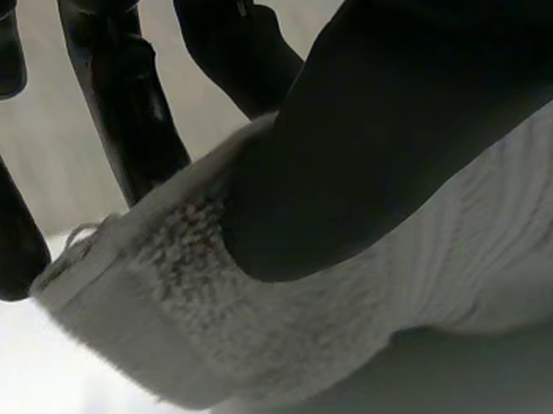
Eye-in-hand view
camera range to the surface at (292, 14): 712 mm
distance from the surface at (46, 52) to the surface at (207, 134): 199 mm
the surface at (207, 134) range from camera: 729 mm
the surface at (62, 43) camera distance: 666 mm
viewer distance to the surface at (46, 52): 667 mm
